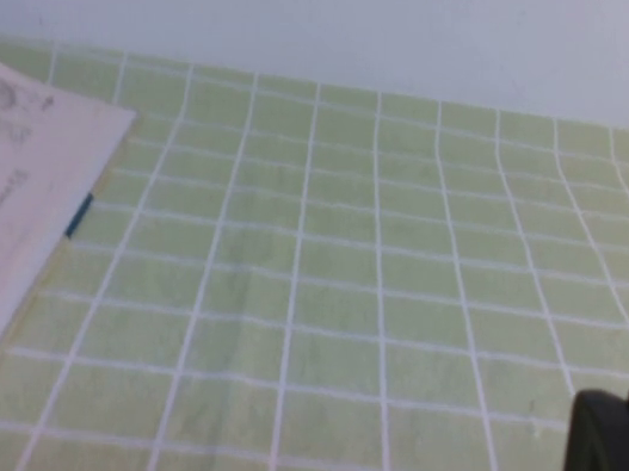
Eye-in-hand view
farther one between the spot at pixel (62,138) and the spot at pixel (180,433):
the spot at pixel (62,138)
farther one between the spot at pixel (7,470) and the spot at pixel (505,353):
the spot at pixel (505,353)
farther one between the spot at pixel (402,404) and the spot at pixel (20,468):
the spot at pixel (402,404)
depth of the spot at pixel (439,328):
38.8 cm
